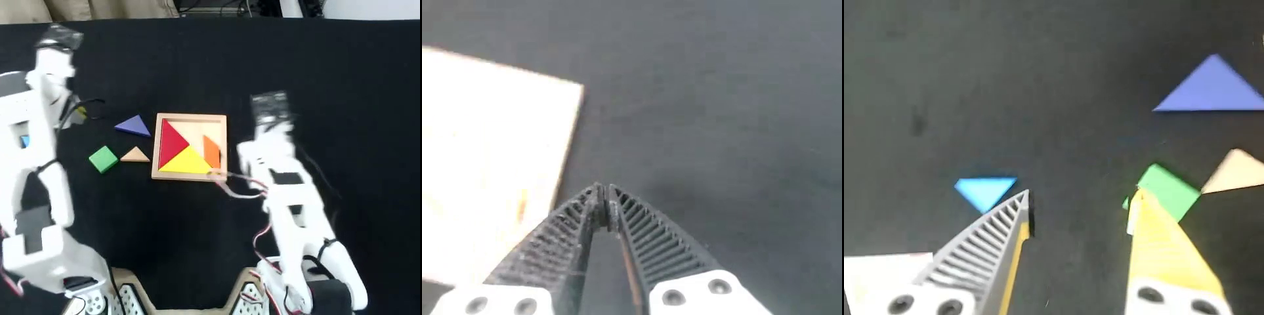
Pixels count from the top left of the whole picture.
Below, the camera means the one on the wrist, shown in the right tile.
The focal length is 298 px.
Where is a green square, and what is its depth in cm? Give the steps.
Pixel: (1167, 189)
Opposite edges: (1145, 172), (1190, 207)
Apparent size = sqrt((1190 - 1145)^2 + (207 - 172)^2) = 57 px
Actual size: about 3.7 cm
Distance = focal length * actual size / apparent size = 298 * 3.7 / 57 = 19.3 cm
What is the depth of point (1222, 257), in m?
0.21
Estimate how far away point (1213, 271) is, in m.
0.21
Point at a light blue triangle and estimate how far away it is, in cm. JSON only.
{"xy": [985, 190], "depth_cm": 23.1}
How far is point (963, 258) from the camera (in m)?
0.09
